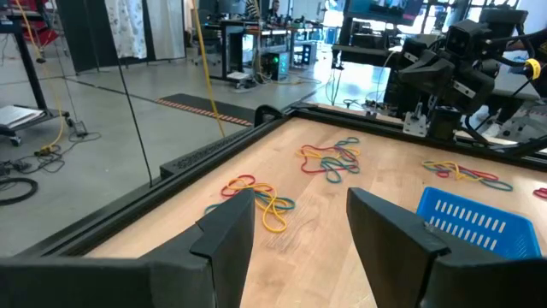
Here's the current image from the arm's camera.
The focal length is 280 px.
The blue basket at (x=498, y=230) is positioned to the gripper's right.
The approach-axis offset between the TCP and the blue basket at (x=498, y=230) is 187 mm.
